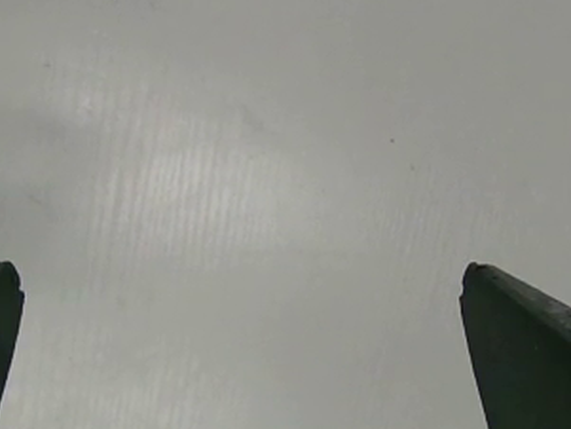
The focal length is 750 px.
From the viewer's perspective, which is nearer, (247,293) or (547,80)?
(247,293)

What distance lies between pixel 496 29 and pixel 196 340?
21.0 centimetres

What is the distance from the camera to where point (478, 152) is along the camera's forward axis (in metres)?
0.378

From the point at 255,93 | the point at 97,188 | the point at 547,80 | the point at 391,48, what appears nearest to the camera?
the point at 97,188

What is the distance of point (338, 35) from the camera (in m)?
0.333

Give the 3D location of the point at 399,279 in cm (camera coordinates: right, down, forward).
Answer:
(5.5, 3.2, 36.9)

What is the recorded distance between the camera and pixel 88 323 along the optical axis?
11.96 inches

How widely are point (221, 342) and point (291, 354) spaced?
3.6 centimetres

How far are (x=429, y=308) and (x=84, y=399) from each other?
0.572 feet

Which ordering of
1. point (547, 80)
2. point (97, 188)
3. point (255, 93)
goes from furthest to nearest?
point (547, 80)
point (255, 93)
point (97, 188)

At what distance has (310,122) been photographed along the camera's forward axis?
33.4 centimetres

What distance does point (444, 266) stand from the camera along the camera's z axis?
0.380 m

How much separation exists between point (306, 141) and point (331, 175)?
0.067ft

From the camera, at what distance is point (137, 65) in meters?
0.296

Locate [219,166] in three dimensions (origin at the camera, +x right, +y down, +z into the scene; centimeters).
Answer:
(-2.9, -2.1, 31.8)

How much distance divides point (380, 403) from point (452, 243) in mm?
87

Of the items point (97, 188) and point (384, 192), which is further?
point (384, 192)

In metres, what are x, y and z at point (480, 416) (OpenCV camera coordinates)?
(0.104, 0.108, 0.406)

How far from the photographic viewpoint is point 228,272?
1.076 feet

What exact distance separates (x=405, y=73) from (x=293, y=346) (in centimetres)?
13.8

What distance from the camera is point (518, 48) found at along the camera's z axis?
37.9 centimetres

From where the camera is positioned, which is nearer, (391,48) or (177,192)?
(177,192)

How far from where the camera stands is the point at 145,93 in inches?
11.78
